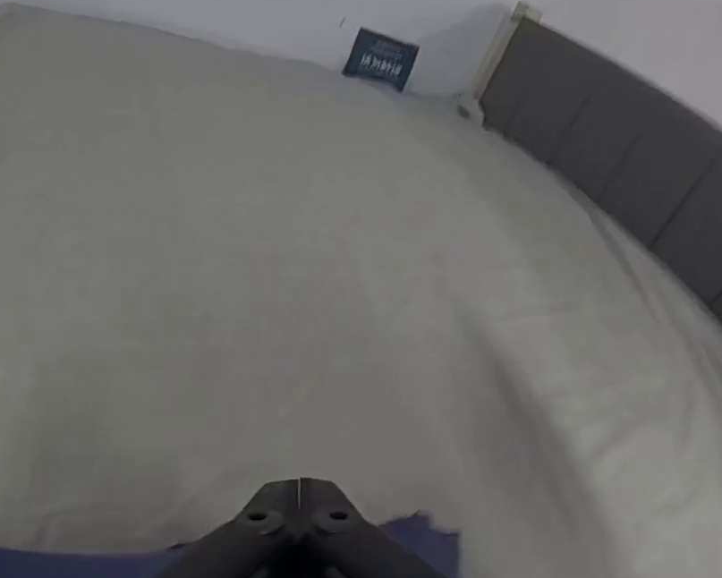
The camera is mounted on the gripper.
> Looking at this photo, what's the depth of the surface at (470,226)? (in mm) Leave out the unit.
676
> distance from camera to the surface at (145,403)? (in mm) Leave out the unit.
290
> In this photo, does the surface at (177,353) lie less than 190 millimetres from the point the shot was taken from?
no
> Tell which is farther away: the surface at (262,59) or the surface at (367,133).
surface at (262,59)
> For this image, determine the depth of the surface at (276,173). (in mm) Leave out the unit.
576
> Work out how far the surface at (218,168) is from the camera's viewpoint. (in mm) Leave out the unit.
531
> How far is the surface at (470,226) from the surface at (145,403)? (in mm) Leave out the unit.
500
